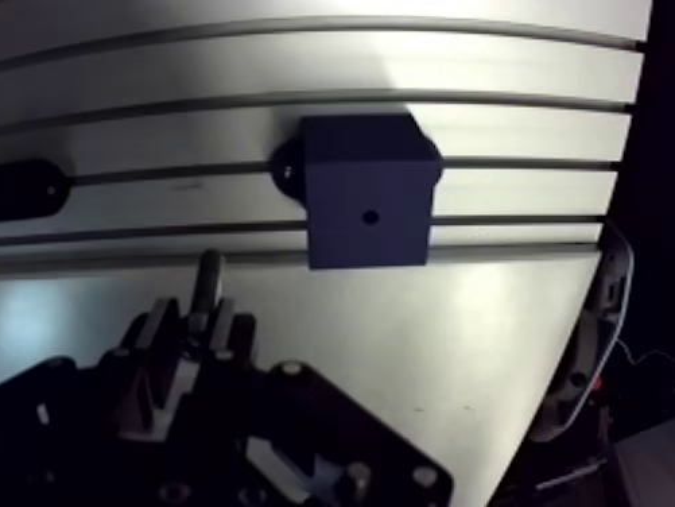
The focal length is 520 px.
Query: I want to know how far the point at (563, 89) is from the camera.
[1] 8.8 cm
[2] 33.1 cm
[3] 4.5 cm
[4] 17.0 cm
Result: 2
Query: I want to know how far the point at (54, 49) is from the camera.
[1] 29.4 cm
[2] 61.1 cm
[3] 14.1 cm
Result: 1
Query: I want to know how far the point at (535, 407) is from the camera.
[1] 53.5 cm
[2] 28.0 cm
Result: 1
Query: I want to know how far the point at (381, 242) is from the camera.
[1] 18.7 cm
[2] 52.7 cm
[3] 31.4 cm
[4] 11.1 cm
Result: 3
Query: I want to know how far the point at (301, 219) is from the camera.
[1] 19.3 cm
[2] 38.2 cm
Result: 2
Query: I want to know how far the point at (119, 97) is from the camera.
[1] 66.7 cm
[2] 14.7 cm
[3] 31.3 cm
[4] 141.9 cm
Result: 3
